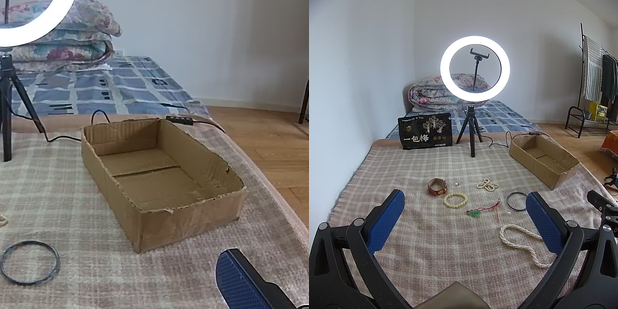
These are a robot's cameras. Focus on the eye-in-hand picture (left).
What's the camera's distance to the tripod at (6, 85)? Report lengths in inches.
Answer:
19.9
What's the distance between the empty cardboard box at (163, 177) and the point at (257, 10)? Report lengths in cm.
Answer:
171.7
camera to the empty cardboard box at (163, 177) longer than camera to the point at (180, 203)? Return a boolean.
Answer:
True
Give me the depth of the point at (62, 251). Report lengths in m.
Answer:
0.329
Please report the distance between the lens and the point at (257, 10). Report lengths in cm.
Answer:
172.7
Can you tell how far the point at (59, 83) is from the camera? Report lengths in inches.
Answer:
41.5
